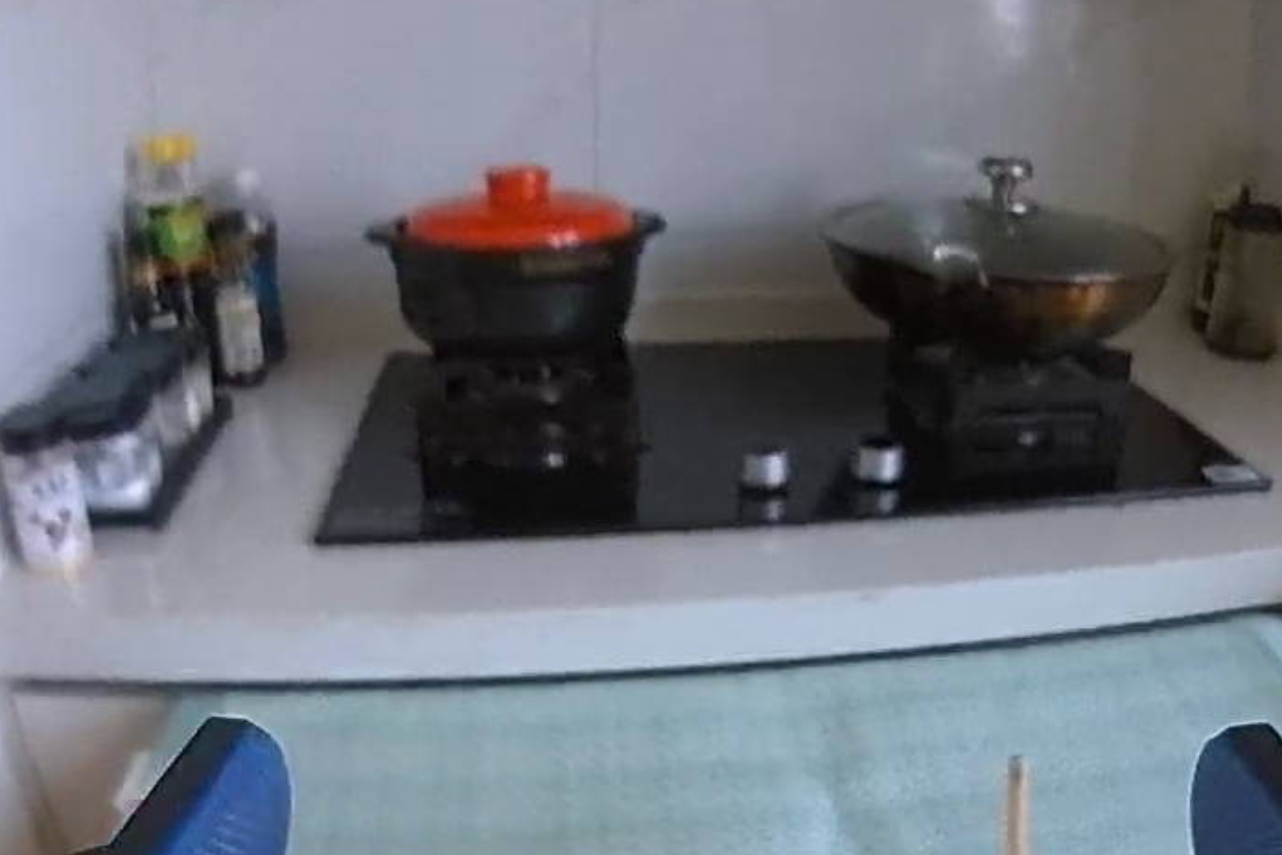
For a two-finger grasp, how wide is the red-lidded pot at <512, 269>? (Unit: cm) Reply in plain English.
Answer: The red-lidded pot at <512, 269> is roughly 20.0 centimetres across.
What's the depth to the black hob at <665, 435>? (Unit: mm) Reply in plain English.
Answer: The range from the camera to the black hob at <665, 435> is 958 millimetres.
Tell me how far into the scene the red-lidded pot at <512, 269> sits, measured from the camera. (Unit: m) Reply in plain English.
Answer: The distance from the camera to the red-lidded pot at <512, 269> is 0.864 metres.
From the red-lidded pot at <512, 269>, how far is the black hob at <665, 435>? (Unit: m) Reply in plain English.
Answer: The real-world distance between the red-lidded pot at <512, 269> and the black hob at <665, 435> is approximately 0.196 metres.
